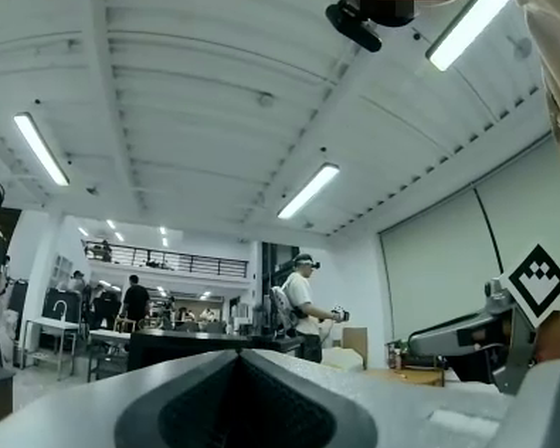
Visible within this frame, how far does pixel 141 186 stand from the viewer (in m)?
2.765

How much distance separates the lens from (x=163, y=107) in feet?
5.660

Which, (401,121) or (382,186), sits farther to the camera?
(382,186)

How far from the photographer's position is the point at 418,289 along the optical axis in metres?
3.106

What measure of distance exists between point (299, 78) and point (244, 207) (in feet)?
7.485

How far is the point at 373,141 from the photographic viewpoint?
93.59 inches

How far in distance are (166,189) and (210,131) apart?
1369 mm

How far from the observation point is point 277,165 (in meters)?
2.678

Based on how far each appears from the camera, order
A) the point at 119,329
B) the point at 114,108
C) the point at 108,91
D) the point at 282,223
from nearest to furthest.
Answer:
the point at 108,91 < the point at 114,108 < the point at 119,329 < the point at 282,223

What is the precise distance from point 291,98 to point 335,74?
17.21 inches

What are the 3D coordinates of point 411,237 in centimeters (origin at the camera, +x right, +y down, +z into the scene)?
(216.1, 19.2, 333.0)

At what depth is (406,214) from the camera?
10.779 ft

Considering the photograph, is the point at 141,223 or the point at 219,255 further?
the point at 219,255

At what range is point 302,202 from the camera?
110.09 inches

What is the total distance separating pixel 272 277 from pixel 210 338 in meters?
4.425

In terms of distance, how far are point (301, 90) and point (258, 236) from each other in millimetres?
2857

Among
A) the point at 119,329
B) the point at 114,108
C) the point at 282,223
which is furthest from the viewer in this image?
the point at 282,223

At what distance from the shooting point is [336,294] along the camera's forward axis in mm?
4352

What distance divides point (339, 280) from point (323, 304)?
71.5cm

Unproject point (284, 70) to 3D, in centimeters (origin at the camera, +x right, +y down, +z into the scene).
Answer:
(7.7, -127.4, 159.5)

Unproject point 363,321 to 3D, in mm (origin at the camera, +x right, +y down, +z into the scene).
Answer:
(1587, 1748, 3682)

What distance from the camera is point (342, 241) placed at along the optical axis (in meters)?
4.401

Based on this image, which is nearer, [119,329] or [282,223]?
[119,329]
